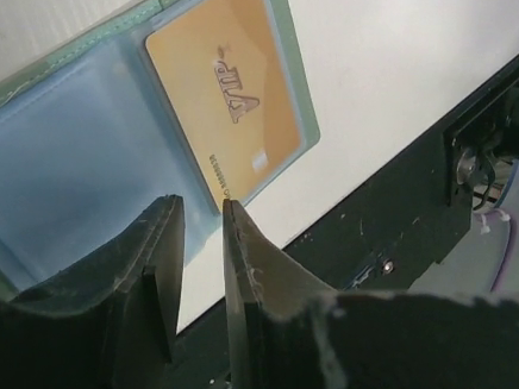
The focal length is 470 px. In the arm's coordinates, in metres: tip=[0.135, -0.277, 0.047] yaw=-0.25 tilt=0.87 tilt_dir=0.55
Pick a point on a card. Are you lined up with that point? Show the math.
Card: pixel (216, 56)
Where the gripper would land if lowered vertically: (142, 172)
Offset right in the picture ≈ 0.033 m
Offset up in the picture ≈ 0.041 m
Picture right, in the arm's axes = (cos(yaw), sin(yaw)) = (cos(-0.25), sin(-0.25)) = (0.969, -0.247)
Picture up, in the arm's axes = (-sin(yaw), cos(yaw)) = (0.247, 0.969)
Move = offset right × picture right + offset up × picture up = 0.033 × (0.969, -0.247) + 0.041 × (0.247, 0.969) = (0.042, 0.032) m
Target = tip + move = (0.135, -0.277) + (0.042, 0.032) = (0.177, -0.245) m
Length of the move = √(0.042² + 0.032²) = 0.053 m
Lined up (within 0.02 m)? 0.053 ≥ 0.02, so no
